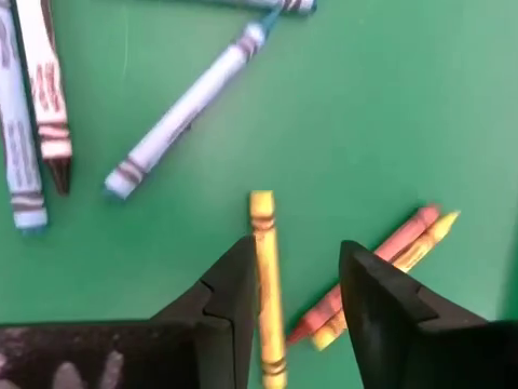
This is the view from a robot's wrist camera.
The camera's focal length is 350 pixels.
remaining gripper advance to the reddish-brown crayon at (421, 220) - 0.035 metres
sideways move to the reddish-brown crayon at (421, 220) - Right by 0.053 metres
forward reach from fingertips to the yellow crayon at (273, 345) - 0.005 metres
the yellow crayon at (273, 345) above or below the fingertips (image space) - Below
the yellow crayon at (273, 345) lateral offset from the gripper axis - Left by 0.008 metres
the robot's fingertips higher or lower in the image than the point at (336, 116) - Lower
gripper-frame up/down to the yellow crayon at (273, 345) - Down by 0.041 metres
